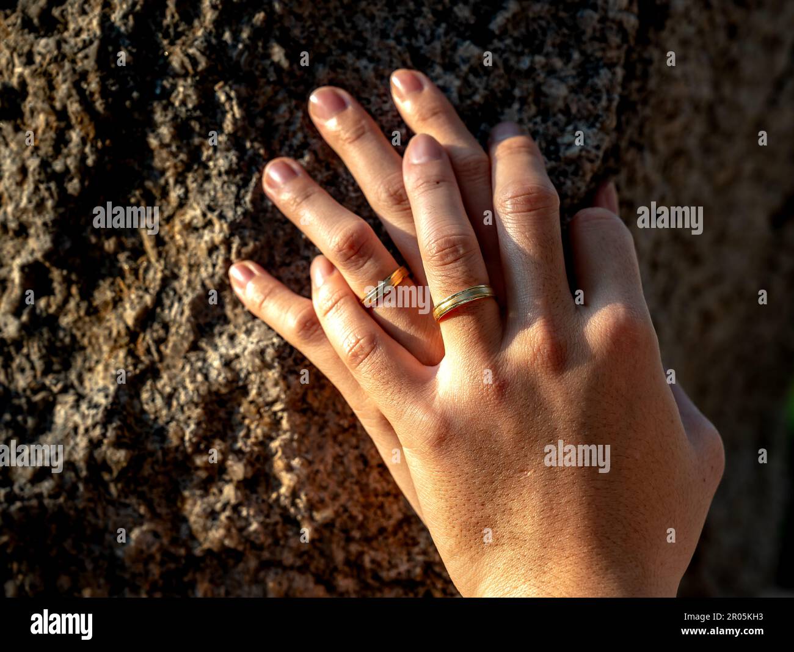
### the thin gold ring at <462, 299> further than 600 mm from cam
no

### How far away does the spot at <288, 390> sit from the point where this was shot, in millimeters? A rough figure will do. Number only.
368

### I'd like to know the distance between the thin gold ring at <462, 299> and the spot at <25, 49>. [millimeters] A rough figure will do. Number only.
184

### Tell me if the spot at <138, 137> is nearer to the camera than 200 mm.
no

